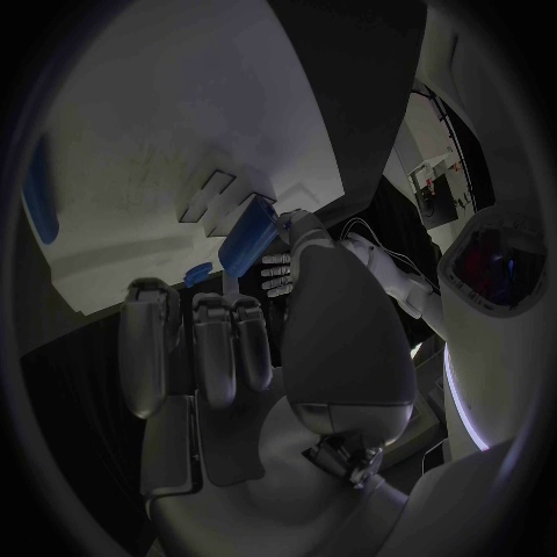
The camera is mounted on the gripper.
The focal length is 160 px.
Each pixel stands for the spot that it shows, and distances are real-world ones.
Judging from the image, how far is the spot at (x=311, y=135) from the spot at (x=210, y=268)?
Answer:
around 29 cm
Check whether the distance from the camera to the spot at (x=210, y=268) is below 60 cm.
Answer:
yes
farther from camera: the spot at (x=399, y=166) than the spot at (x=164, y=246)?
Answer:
yes
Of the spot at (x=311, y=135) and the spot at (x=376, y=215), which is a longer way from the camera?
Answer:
the spot at (x=376, y=215)
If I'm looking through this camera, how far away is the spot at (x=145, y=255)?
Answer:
around 12 cm
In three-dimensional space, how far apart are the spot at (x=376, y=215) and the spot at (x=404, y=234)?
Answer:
around 29 cm
